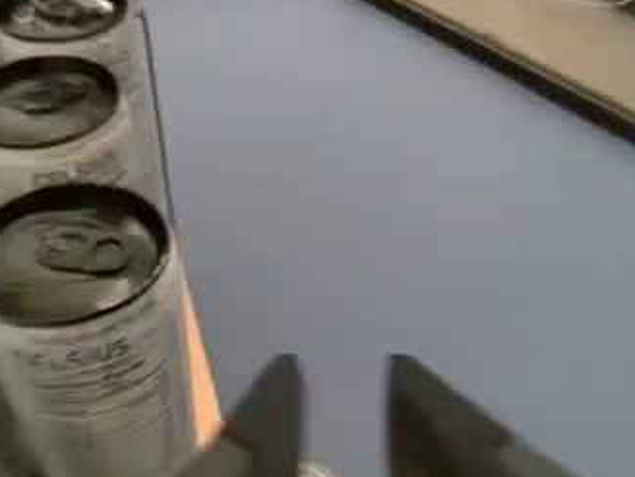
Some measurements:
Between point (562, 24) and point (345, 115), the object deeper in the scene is point (562, 24).
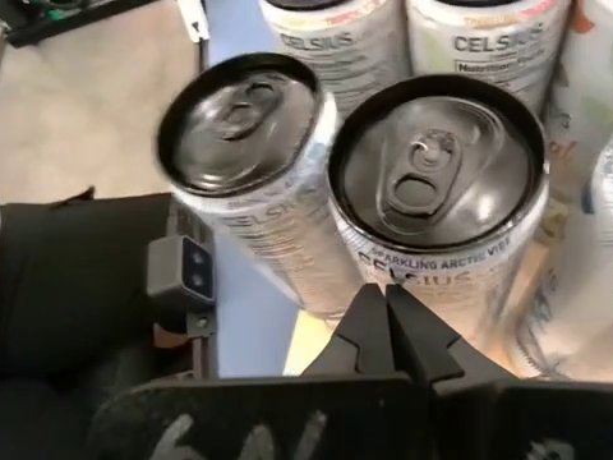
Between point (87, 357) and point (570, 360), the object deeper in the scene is point (87, 357).
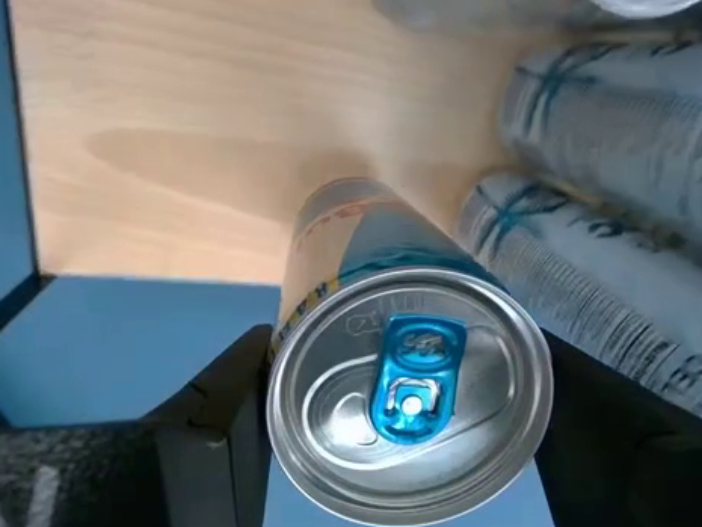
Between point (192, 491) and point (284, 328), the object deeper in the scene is point (284, 328).
